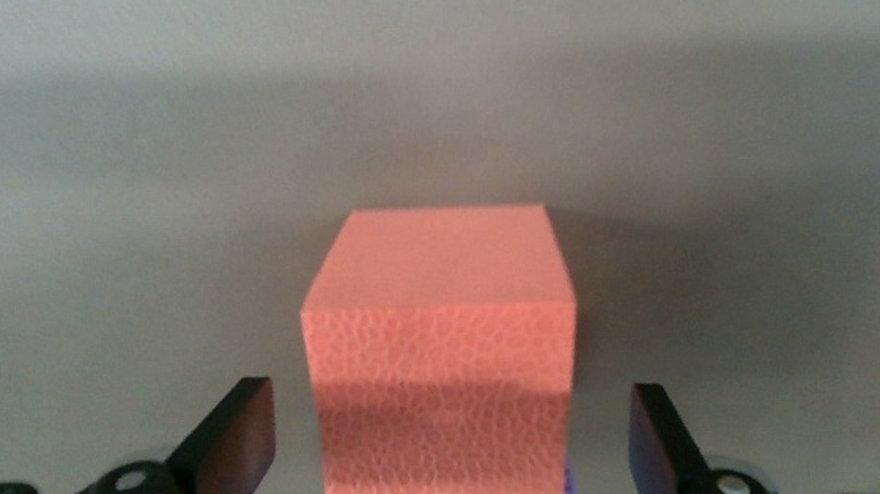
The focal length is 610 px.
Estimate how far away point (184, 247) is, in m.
0.18
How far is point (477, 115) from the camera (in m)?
0.17
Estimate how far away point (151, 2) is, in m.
0.16
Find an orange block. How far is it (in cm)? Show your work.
Location: (443, 365)
Endpoints: (308, 371), (574, 358)
Size in pixels = sqrt((574 - 308)^2 + (371 - 358)^2) = 266 px
Real size: about 5.5 cm
Distance = focal length * real size / size in pixels = 610 * 5.5 / 266 = 12.6 cm
